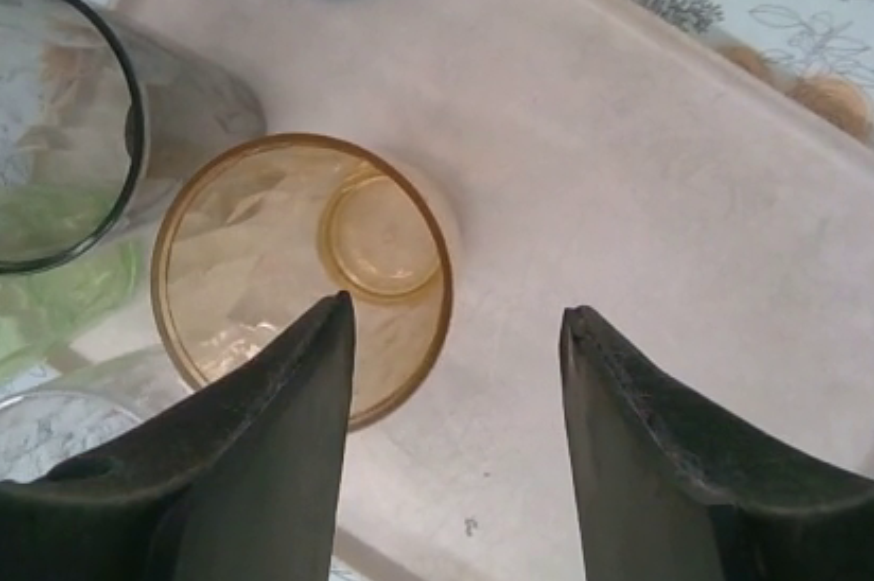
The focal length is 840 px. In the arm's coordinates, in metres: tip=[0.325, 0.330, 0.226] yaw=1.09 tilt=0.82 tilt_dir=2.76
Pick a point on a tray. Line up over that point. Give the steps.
Tray: pixel (624, 174)
Where the gripper would land: (516, 232)
Gap right in the picture ≈ 0.046 m
Gap up in the picture ≈ 0.025 m
Picture right, in the arm's axes = (cos(yaw), sin(yaw)) = (cos(1.09), sin(1.09)) = (0.462, 0.887)
Picture up, in the arm's axes = (-sin(yaw), cos(yaw)) = (-0.887, 0.462)
Move = gap right × picture right + gap up × picture up = 0.046 × (0.462, 0.887) + 0.025 × (-0.887, 0.462) = (-0.001, 0.052) m
Target = tip + move = (0.325, 0.330) + (-0.001, 0.052) = (0.324, 0.382) m
Distance to move = √((-0.001)² + 0.052²) = 0.052 m
Already lined up (within 0.02 m)? 0.052 ≥ 0.02, so no
